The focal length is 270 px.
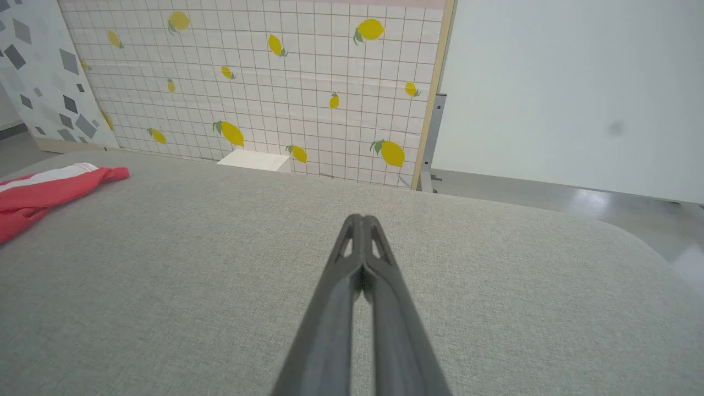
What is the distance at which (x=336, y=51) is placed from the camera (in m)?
0.768

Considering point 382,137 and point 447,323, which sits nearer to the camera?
point 447,323

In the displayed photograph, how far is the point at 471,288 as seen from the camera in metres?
0.262

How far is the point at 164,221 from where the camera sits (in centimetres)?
32.5

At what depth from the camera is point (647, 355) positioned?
0.704 feet

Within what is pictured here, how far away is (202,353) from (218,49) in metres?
0.895

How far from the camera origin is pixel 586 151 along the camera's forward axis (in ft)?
3.069

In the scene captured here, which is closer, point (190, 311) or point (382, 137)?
point (190, 311)

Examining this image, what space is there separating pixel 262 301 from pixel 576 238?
38.7 centimetres

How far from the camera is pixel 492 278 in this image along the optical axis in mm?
275

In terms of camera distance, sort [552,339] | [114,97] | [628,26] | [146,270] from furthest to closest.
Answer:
1. [114,97]
2. [628,26]
3. [146,270]
4. [552,339]

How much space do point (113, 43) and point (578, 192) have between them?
174.4 centimetres

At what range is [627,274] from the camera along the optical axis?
11.65 inches

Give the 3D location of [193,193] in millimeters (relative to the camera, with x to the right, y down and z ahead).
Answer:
(-224, -4, 383)

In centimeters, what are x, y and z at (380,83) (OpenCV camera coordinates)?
(8.5, -32.8, 79.0)

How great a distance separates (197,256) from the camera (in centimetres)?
28.1

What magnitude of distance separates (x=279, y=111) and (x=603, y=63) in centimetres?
101.5

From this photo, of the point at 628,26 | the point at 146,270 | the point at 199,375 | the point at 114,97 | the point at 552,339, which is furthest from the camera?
the point at 114,97

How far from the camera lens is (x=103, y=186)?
38.9 centimetres

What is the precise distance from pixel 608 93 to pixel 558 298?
3.076ft

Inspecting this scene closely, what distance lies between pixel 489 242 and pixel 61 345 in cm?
41.9

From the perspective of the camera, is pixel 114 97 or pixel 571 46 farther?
pixel 114 97

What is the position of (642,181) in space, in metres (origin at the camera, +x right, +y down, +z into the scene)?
(1.059, -0.054, 0.948)
